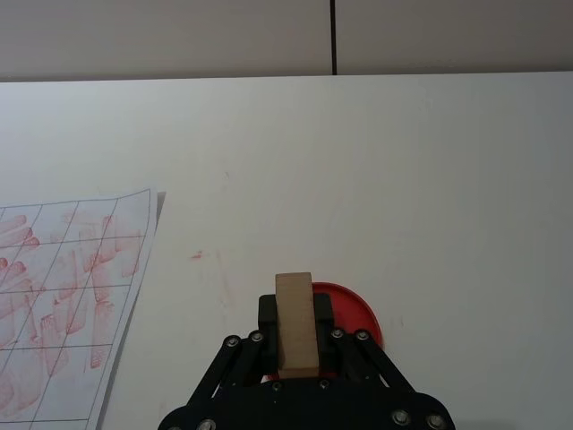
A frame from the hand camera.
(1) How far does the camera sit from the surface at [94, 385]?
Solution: Along the camera's viewing axis, the surface at [94, 385] is 19.5 cm out.
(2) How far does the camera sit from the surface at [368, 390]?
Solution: Along the camera's viewing axis, the surface at [368, 390] is 10.7 cm out.
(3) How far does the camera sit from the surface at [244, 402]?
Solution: Along the camera's viewing axis, the surface at [244, 402] is 10.4 cm out.
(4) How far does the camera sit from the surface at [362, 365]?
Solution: Along the camera's viewing axis, the surface at [362, 365] is 12.8 cm out.
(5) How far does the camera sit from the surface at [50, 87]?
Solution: Along the camera's viewing axis, the surface at [50, 87] is 38.2 cm out.
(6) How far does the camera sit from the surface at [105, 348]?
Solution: Along the camera's viewing axis, the surface at [105, 348] is 20.7 cm out.
